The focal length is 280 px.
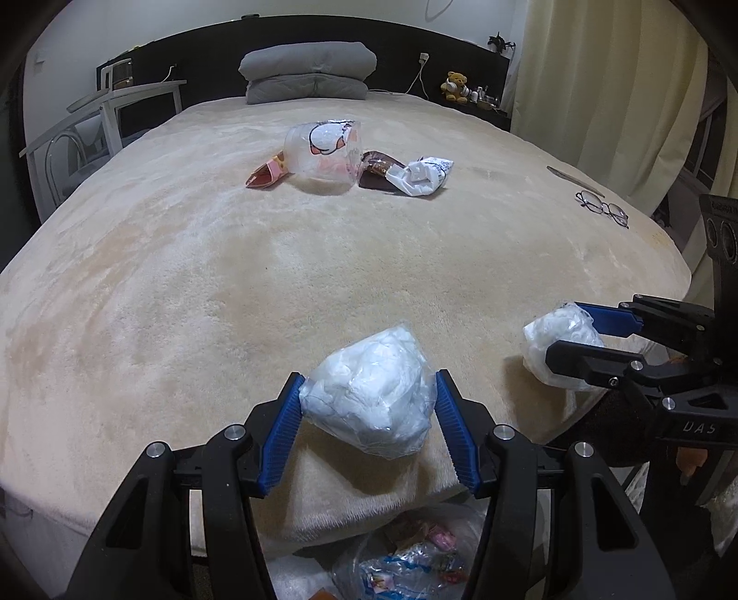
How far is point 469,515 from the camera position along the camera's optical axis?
1.134 feet

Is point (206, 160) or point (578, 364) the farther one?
point (206, 160)

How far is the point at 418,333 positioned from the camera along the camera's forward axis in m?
0.171

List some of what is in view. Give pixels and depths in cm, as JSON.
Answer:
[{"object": "bed", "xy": [184, 286], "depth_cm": 15.3}, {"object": "pillows", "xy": [306, 69], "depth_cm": 99.4}]

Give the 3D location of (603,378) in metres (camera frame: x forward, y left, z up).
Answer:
(0.096, -0.107, -0.032)

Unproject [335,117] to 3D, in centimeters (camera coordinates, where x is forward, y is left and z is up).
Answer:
(58.1, 8.7, 46.7)

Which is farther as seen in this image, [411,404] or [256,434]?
[411,404]

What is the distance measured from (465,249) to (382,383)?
6.19 inches

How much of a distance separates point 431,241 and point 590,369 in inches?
5.87

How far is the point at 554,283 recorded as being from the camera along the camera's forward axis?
21.8 centimetres

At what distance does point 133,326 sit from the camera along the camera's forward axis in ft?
0.433

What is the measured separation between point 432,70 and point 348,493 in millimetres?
2276

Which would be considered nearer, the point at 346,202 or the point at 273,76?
the point at 346,202

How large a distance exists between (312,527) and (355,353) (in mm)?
97

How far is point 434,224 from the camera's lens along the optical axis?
23.2cm

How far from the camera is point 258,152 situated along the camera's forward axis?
334 millimetres

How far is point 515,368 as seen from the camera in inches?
6.63

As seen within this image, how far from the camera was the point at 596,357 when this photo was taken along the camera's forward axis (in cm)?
10.4
